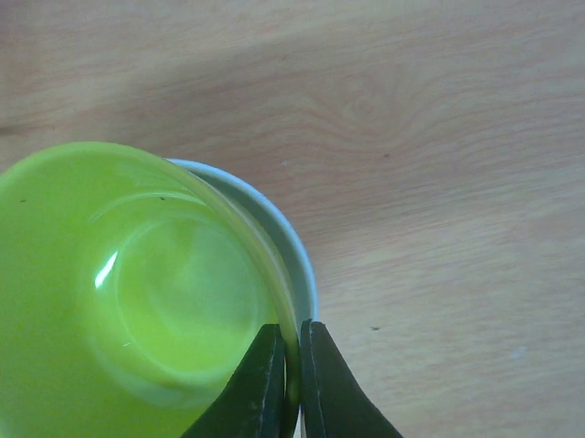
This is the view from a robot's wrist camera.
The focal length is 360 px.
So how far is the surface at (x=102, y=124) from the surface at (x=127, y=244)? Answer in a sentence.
My estimate is 3.0 in.
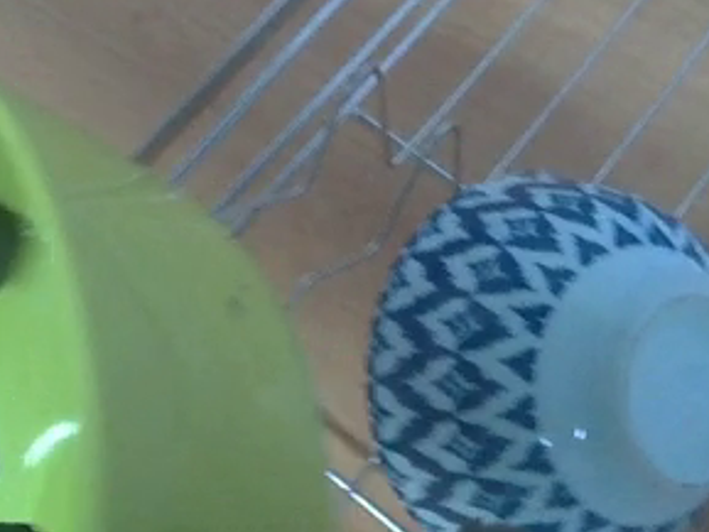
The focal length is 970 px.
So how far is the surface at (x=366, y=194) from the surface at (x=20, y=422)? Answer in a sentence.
My estimate is 8.9 in.
